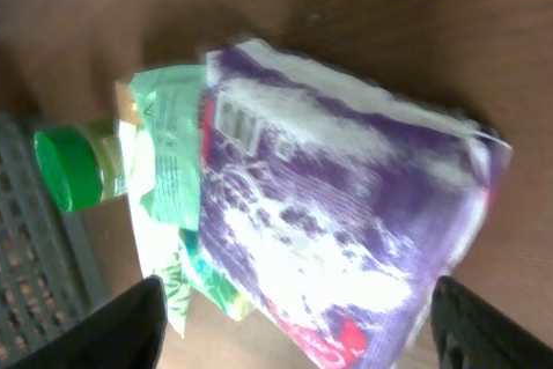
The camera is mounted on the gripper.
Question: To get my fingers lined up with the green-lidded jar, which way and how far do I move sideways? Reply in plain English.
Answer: Roughly 160 millimetres left for the green-lidded jar.

